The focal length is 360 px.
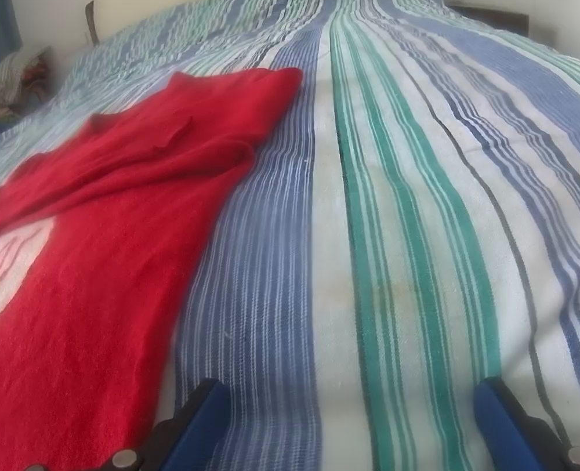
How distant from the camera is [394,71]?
279 millimetres

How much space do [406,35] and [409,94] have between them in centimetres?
23.0

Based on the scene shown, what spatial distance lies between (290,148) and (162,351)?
13.9 cm

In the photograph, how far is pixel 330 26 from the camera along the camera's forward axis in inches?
24.70

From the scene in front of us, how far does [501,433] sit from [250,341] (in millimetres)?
76

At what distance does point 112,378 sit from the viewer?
102mm

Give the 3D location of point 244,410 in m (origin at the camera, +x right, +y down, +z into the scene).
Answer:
(-0.014, 0.047, 0.090)

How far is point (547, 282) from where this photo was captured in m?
0.095

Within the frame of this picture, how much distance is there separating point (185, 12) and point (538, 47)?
143.3cm

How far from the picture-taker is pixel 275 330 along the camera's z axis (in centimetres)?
10.7

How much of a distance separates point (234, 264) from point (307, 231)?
0.031 m

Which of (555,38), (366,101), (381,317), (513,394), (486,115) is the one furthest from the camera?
(555,38)

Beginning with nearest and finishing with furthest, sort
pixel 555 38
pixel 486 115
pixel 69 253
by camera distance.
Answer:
pixel 69 253
pixel 486 115
pixel 555 38

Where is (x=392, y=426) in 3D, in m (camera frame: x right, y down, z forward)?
(0.024, 0.047, 0.076)

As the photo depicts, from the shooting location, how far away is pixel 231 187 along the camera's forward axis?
179 mm

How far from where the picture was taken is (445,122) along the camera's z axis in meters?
0.195

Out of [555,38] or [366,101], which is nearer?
[366,101]

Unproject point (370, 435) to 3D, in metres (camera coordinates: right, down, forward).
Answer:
(0.019, 0.049, 0.076)

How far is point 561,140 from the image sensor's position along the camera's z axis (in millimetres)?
154

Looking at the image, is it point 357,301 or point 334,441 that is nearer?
point 334,441

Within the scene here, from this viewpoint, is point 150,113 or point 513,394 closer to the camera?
point 513,394

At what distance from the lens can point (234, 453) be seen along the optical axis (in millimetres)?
81

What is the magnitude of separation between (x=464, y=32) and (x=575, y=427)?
1.542 feet
